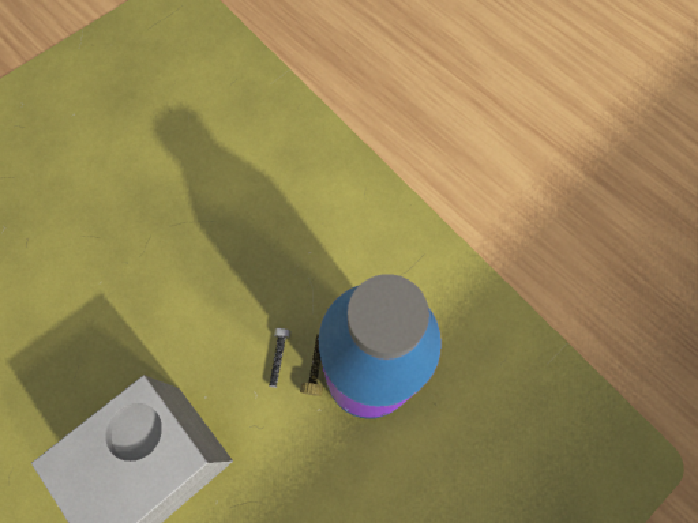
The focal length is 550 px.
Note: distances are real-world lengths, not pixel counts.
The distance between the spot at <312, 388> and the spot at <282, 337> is 0.041 metres.
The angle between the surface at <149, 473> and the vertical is 90°.
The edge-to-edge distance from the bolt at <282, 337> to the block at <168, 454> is 0.045 metres.
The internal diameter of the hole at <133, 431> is 0.029 metres.
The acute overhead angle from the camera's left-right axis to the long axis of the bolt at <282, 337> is 82°.
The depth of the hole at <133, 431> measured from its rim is 0.008 metres.
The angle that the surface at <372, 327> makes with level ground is 0°.
